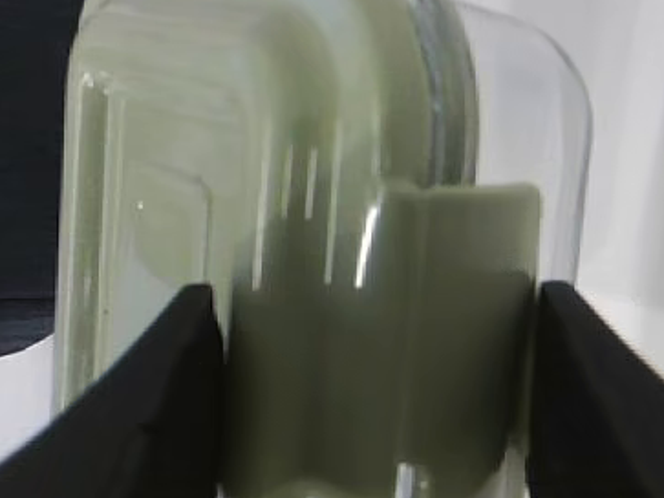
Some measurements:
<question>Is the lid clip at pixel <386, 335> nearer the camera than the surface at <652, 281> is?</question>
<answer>Yes</answer>
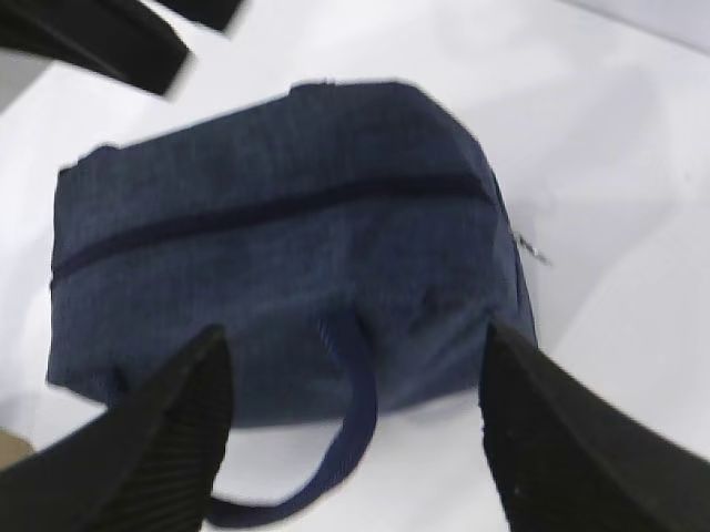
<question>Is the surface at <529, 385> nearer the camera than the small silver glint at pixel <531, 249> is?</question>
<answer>Yes</answer>
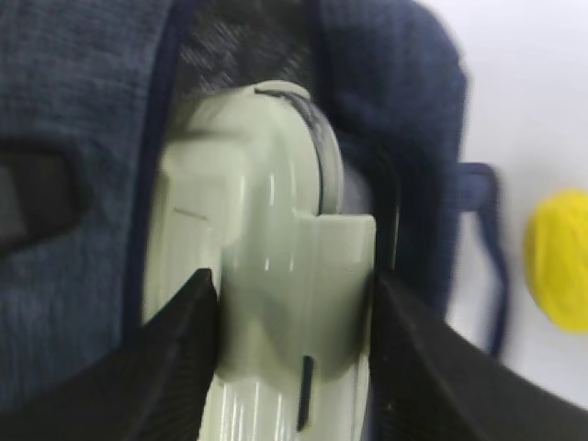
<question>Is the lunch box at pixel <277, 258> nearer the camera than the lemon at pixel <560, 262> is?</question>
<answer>Yes</answer>
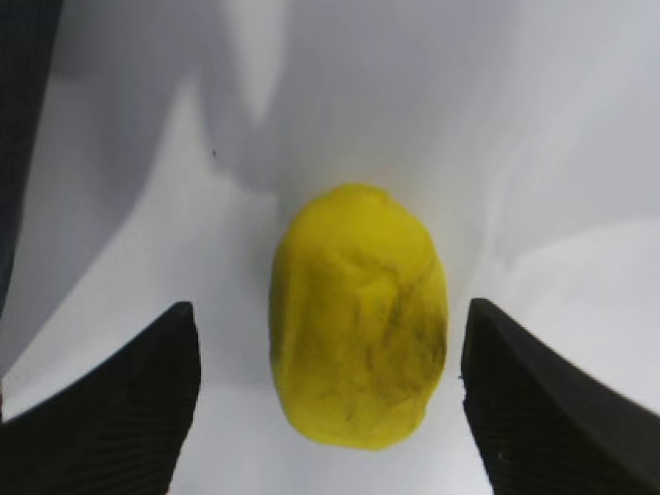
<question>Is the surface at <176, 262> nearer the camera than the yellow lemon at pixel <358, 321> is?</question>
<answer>No</answer>
